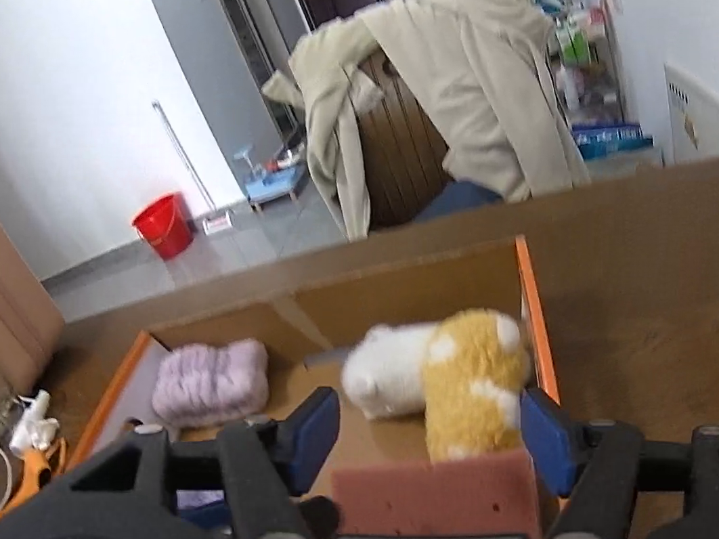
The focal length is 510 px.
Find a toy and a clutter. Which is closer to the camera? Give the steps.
Toy: pixel (476, 366), depth ≈ 27.1 cm
Clutter: pixel (206, 384), depth ≈ 35.9 cm
Depths: 27.1 < 35.9
Closer to the camera: toy
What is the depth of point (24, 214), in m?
2.748
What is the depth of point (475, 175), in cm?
94.4
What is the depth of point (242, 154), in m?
2.665
